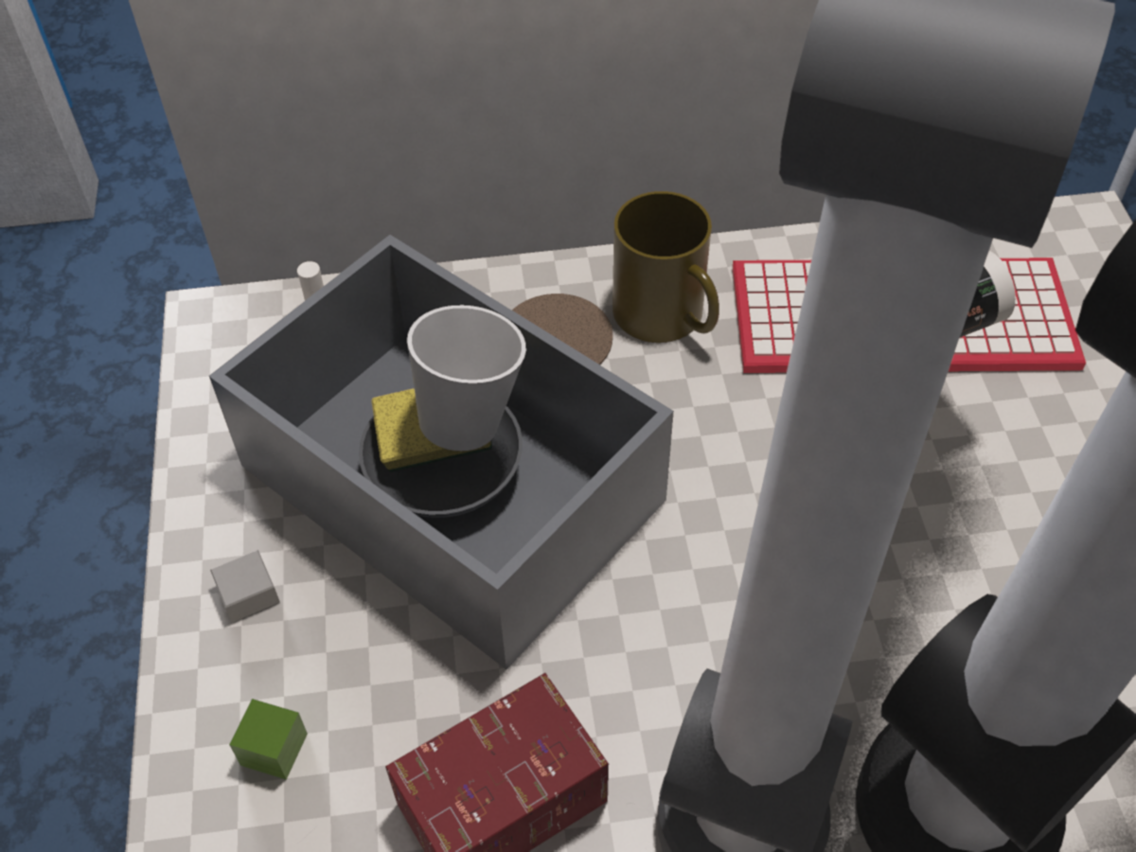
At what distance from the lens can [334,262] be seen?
1.57 m

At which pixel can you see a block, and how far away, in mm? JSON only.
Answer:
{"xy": [269, 738], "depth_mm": 908}

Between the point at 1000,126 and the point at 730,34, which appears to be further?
the point at 730,34

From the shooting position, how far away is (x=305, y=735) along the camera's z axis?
94.4cm

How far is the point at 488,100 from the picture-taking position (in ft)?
4.62

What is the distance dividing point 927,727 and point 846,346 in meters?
0.33

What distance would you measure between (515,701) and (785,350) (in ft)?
1.41

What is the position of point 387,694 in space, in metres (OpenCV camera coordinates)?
(-0.135, 0.201, 0.967)

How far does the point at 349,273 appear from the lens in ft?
3.50

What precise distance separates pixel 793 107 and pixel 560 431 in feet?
2.15

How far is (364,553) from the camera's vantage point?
1.03 metres

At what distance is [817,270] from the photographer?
53.2 centimetres

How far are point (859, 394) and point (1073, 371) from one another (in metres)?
0.69

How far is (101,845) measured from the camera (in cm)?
181.4

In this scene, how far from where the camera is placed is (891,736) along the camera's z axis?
2.969 feet

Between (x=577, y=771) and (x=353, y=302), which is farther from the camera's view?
(x=353, y=302)

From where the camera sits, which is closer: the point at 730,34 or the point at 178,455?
the point at 178,455

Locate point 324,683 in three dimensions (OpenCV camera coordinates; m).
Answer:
(-0.184, 0.194, 0.974)
